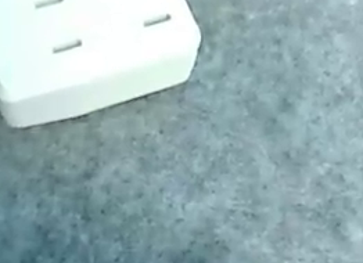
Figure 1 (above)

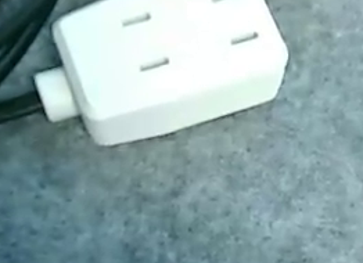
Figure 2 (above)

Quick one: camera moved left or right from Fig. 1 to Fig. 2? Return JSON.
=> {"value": "left"}
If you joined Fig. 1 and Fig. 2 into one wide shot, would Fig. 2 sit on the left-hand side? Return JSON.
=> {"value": "yes"}
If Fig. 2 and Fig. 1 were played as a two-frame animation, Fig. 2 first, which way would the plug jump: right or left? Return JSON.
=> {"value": "left"}
